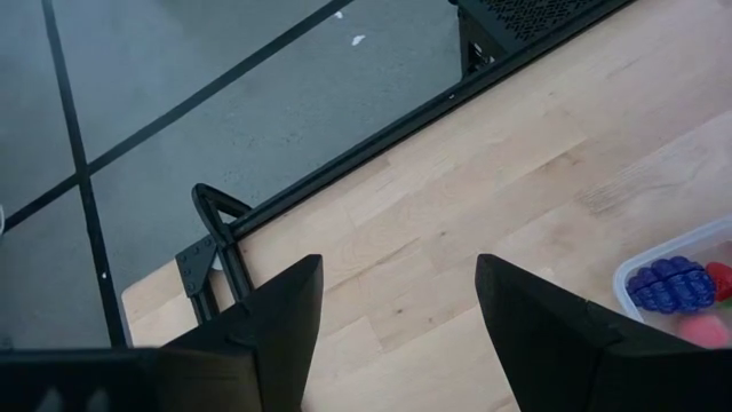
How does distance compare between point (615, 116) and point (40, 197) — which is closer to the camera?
point (615, 116)

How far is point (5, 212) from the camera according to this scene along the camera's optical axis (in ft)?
6.080

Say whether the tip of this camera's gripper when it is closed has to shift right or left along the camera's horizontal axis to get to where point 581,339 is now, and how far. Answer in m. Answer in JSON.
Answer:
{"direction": "right", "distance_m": 0.026}

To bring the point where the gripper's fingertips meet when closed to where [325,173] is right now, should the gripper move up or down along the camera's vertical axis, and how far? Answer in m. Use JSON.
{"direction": "up", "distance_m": 0.063}

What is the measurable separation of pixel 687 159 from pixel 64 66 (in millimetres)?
2706

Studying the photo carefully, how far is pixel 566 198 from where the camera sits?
1.287 ft

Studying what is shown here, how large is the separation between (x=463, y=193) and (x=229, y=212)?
30.9 cm

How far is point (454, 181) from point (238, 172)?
1.283 meters

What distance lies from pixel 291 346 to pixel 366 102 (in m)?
1.452

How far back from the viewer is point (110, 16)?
2032 millimetres

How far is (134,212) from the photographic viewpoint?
1.627 metres

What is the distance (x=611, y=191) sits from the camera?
15.06 inches

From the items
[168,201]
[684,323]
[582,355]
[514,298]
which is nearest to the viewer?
[582,355]

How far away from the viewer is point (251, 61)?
167.4 centimetres

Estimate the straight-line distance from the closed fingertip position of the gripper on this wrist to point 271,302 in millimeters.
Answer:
46

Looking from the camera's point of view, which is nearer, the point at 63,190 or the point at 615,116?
the point at 615,116

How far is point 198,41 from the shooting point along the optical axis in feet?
5.911

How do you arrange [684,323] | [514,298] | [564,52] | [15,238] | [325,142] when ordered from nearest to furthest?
1. [514,298]
2. [684,323]
3. [564,52]
4. [325,142]
5. [15,238]

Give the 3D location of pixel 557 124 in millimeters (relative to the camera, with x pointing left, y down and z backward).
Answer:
(-212, -96, -414)

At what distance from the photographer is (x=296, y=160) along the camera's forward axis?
1.474m

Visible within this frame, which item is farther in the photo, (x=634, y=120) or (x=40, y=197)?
(x=40, y=197)

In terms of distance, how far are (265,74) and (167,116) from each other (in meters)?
0.522

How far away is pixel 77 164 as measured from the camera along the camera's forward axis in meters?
1.805

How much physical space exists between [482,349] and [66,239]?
2.003 meters

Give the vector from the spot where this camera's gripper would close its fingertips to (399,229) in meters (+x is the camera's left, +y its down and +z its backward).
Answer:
(-0.026, 0.004, -0.321)

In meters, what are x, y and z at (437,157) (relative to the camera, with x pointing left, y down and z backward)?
(-0.081, -0.062, -0.441)

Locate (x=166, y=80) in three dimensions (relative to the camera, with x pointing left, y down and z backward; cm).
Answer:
(98.7, -62.6, -178.9)
